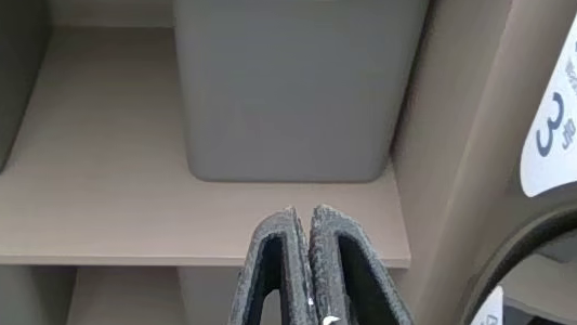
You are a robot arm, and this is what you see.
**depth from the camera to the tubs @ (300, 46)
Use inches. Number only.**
27.4

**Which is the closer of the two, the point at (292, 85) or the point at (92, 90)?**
point at (292, 85)

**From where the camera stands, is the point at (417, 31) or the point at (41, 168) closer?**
point at (417, 31)

